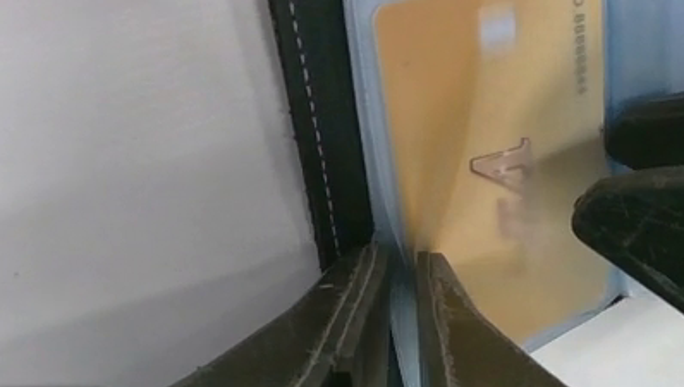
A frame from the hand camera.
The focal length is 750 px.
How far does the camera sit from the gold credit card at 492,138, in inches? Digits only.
5.9
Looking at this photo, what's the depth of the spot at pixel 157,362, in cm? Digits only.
14.2
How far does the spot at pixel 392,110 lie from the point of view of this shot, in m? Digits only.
0.139
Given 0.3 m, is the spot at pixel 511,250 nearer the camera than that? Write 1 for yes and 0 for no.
1
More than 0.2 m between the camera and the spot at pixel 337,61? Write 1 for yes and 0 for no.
0
